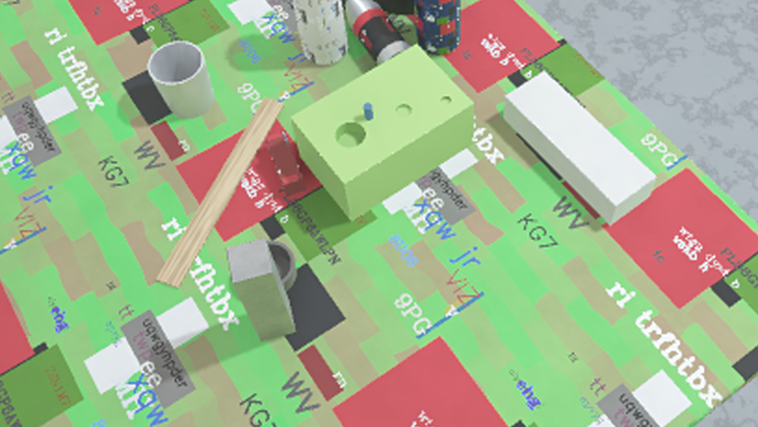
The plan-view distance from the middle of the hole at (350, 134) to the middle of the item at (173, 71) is 22 centimetres.
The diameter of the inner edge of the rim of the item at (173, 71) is 6 centimetres.
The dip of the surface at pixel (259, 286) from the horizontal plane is 90°.
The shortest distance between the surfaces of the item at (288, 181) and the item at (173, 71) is 9 centimetres.
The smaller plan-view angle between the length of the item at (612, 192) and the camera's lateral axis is 55°.
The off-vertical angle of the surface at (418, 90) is 90°.
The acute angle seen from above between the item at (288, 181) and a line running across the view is 69°.
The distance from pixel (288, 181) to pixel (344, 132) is 8 centimetres.
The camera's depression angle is 60°.
